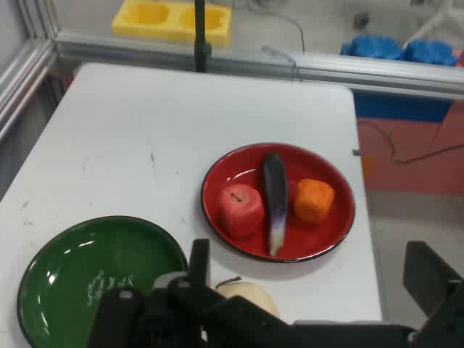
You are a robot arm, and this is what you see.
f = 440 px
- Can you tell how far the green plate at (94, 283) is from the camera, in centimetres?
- About 61 centimetres.
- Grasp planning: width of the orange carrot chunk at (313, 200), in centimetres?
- Roughly 6 centimetres.
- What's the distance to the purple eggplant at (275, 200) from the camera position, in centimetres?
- About 69 centimetres.
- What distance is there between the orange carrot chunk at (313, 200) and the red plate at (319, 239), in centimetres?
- Around 6 centimetres, point to point.
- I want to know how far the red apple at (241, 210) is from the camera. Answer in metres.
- Looks like 0.63 metres.
